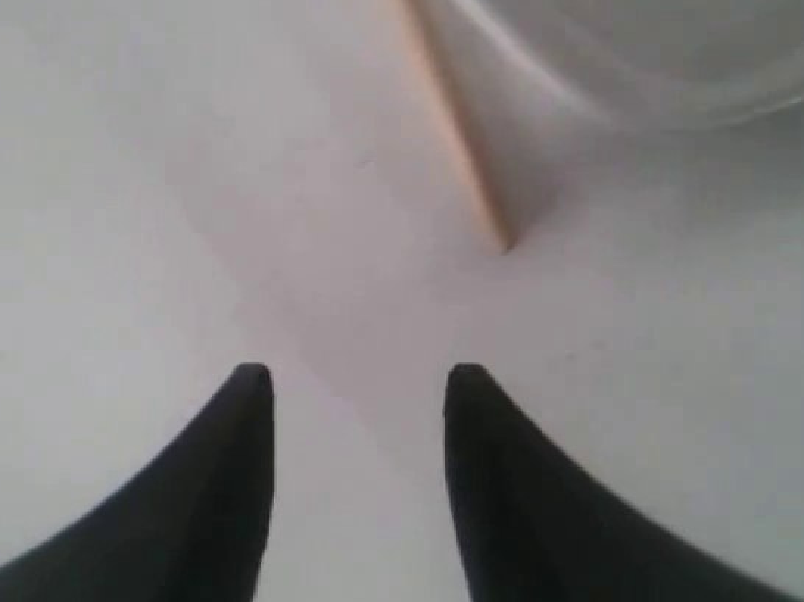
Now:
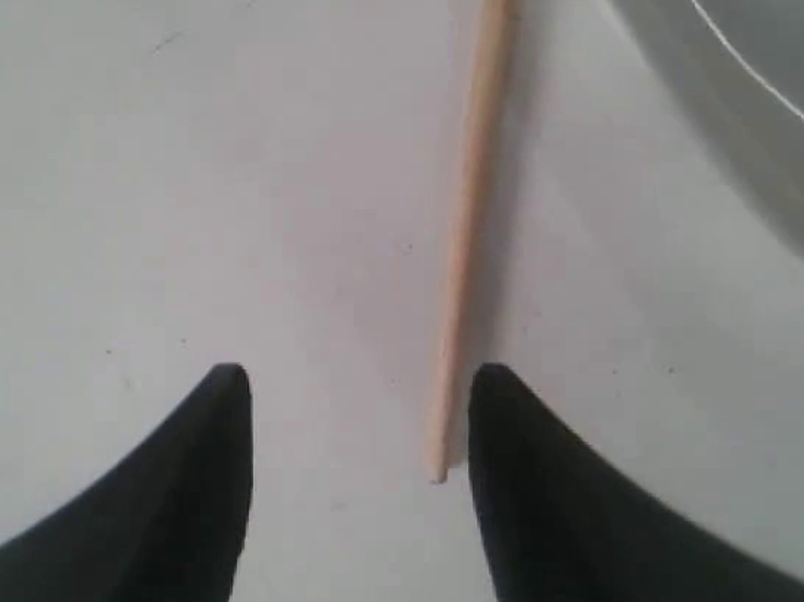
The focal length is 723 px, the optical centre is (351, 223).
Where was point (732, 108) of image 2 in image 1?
out of view
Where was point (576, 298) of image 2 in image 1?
[246, 102]
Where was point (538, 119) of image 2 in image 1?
out of view
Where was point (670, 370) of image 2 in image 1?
[354, 175]
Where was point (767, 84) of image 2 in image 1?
out of view
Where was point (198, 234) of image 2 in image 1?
out of view
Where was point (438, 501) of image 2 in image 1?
[108, 346]
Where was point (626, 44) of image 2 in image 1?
out of view
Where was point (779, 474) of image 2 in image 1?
[477, 279]
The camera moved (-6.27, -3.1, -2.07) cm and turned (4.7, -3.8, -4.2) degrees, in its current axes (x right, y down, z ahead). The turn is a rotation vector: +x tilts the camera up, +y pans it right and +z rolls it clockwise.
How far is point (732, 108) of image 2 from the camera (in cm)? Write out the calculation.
Same point in image 1: out of view, so can't triangulate
Estimated depth ≈ 16.5 cm
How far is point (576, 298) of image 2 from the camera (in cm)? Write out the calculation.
Same point in image 1: (246, 102)
Lens distortion: small
With the camera's turn undone = (246, 102) rotated by (-4.7, 3.8, 4.2) degrees = (302, 157)
Disparity in x = 302 - 576 = -274 px
Pixels from centre = 302 - 351 = -49 px
Depth = (focal length * move right - pixels from centre * move ahead) / disparity = (723 * (-6.27) - (-49) * (-2.07)) / (-274) = (-4533.21 - 101.43) / (-274) = -4634.64 / (-274) = 16.9 cm
